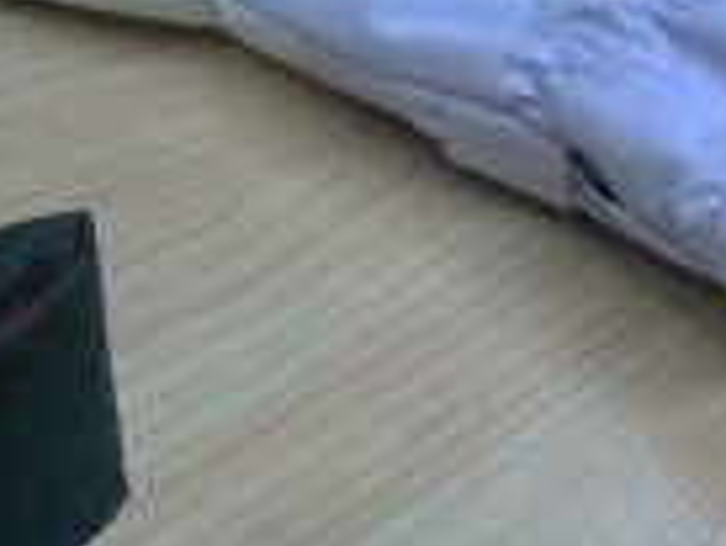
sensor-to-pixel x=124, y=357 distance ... 18.9 centimetres
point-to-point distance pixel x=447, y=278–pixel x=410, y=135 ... 4.5 centimetres
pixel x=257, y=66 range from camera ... 25.5 centimetres
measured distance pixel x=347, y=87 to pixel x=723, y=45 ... 7.5 centimetres
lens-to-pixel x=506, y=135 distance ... 19.0 centimetres
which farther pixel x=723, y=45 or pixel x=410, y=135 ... Pixel x=410, y=135
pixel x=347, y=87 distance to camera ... 22.0 centimetres
